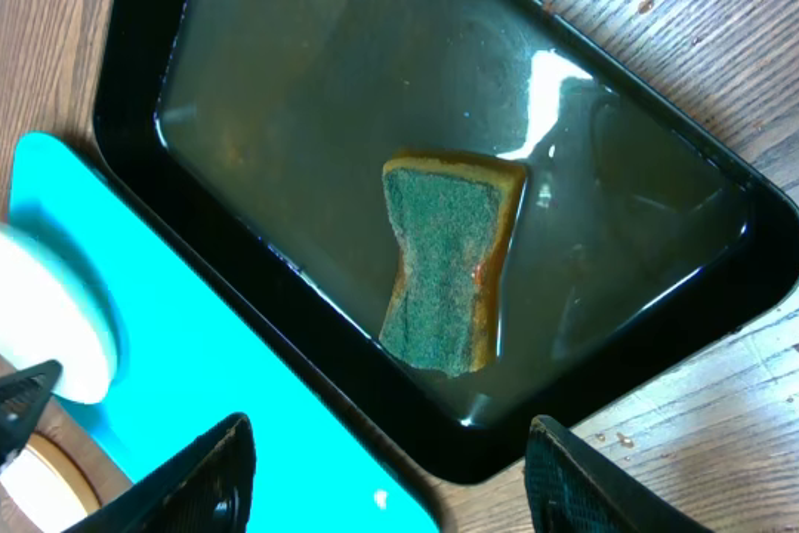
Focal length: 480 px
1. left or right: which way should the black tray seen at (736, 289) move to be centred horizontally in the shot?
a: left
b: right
a
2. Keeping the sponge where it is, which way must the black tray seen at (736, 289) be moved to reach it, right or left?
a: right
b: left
b
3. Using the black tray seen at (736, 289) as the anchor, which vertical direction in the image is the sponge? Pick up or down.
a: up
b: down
a
